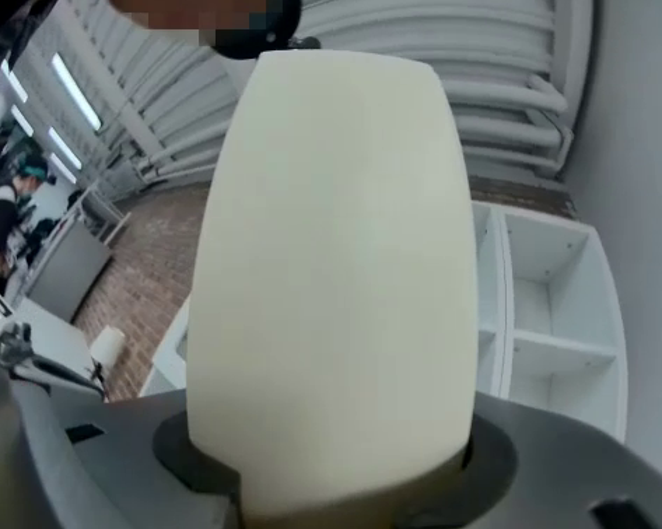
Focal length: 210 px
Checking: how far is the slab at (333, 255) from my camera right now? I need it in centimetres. 5.8
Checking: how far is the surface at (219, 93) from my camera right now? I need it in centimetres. 142.0
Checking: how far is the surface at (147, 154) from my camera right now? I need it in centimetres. 210.1
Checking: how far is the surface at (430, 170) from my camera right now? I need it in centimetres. 6.0
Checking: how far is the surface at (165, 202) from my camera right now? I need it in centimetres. 193.4
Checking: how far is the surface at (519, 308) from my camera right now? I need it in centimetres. 50.4
